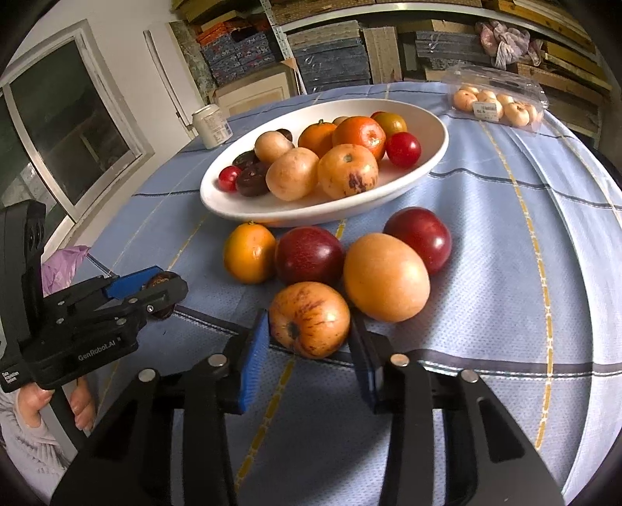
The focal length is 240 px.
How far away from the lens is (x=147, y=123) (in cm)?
101.0

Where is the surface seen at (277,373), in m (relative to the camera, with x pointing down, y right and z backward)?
(0.065, -0.016, -0.121)

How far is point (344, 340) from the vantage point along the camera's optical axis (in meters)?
0.11

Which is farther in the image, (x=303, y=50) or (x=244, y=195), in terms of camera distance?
(x=303, y=50)

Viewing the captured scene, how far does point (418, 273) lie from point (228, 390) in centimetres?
8.8

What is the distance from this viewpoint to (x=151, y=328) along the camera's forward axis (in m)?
0.17

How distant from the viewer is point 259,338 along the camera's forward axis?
9.7cm

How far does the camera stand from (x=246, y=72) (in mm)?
1175

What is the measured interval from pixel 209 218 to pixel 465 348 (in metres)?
0.26

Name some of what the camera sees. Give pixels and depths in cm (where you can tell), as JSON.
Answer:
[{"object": "bowl", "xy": [427, 155]}, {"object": "speckled apple", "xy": [308, 319], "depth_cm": 10.4}, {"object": "clear fruit box", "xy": [497, 101]}, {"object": "tan fruit", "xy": [385, 276], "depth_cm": 9.8}]

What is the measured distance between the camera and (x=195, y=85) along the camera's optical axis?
117.5 centimetres

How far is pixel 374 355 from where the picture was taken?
0.08 m

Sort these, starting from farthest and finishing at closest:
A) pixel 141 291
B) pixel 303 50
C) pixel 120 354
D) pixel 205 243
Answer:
pixel 303 50, pixel 205 243, pixel 141 291, pixel 120 354

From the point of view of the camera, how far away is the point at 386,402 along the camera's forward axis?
0.06 metres

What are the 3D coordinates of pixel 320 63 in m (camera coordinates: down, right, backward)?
(-1.051, 0.075, -0.993)

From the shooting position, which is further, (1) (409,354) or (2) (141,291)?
(2) (141,291)

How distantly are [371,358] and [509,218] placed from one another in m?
0.16

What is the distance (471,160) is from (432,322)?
0.18 metres
